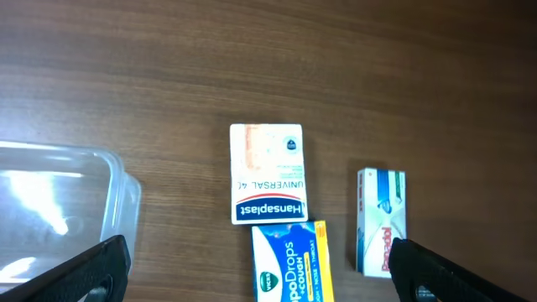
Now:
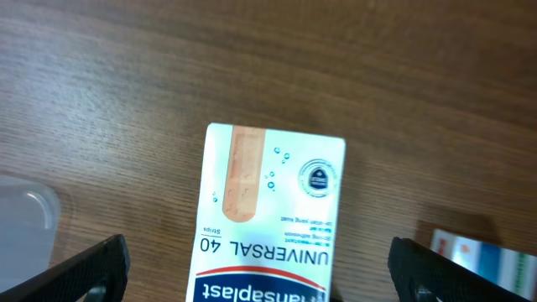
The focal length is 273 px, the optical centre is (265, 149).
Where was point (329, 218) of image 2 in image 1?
[300, 164]
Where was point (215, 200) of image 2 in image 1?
[241, 161]
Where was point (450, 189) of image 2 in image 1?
[361, 149]
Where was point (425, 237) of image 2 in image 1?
[353, 176]
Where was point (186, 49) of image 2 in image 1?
[205, 90]
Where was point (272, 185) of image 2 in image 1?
[268, 151]
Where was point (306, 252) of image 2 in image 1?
[291, 182]
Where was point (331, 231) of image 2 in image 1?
[302, 170]
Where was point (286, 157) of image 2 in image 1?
[273, 136]
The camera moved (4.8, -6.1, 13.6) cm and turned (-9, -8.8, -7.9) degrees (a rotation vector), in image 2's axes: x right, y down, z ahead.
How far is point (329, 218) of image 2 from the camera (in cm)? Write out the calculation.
Same point in image 1: (300, 164)
Lens distortion: small
Corrected for the turn = (300, 164) rotated by (9, 8.8, 7.9) degrees = (344, 129)
Shift in y = 129 − 218 = -89 px
Pixels from centre = 129 − 149 = -20 px
Depth = (focal length × move down − pixels from centre × move ahead) ÷ shift = (273 × (-6.1) − (-20) × 13.6) ÷ (-89) = (-1665.3 − (-272)) ÷ (-89) = -1393.3 ÷ (-89) = 15.7 cm
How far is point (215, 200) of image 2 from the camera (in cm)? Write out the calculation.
Same point in image 1: (241, 161)
Lens distortion: small
Corrected for the turn = (241, 161) rotated by (9, 8.8, 7.9) degrees = (285, 118)
Shift in y = 118 − 200 = -82 px
Pixels from centre = 118 − 149 = -31 px
Depth = (focal length × move down − pixels from centre × move ahead) ÷ shift = (273 × (-6.1) − (-31) × 13.6) ÷ (-82) = (-1665.3 − (-421.6)) ÷ (-82) = -1243.7 ÷ (-82) = 15.2 cm
